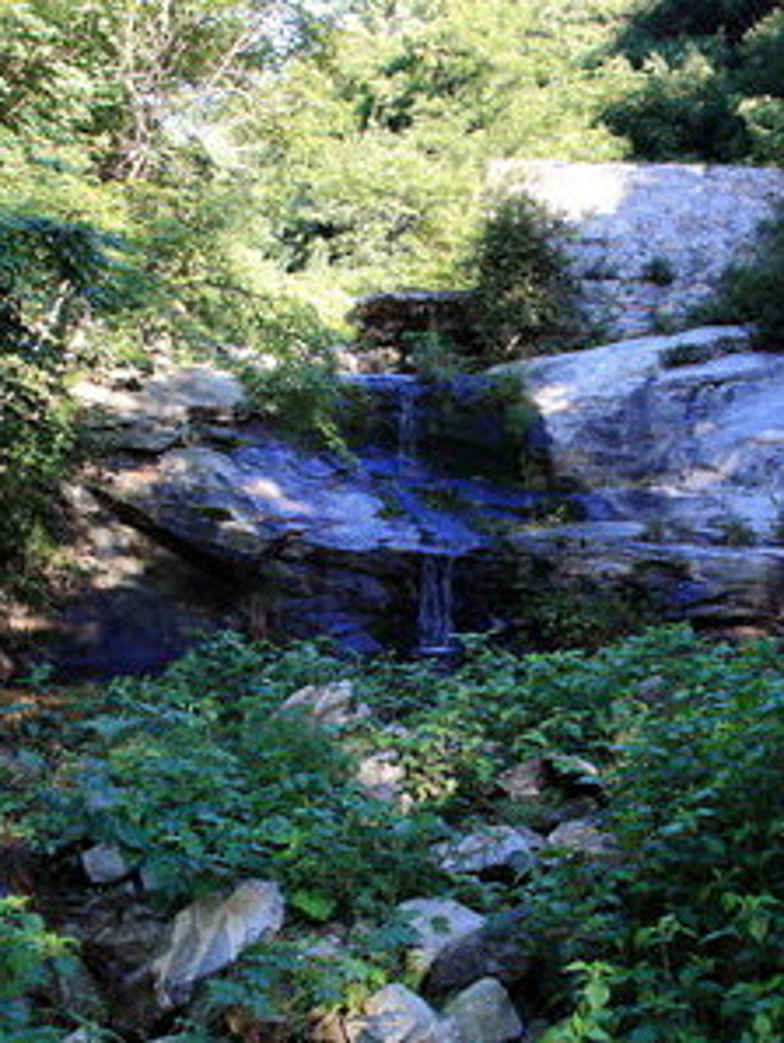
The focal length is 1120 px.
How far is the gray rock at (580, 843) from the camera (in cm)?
345.9
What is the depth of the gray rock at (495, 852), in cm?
373.4
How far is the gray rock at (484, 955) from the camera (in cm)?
318.6
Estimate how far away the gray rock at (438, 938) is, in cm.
322.1
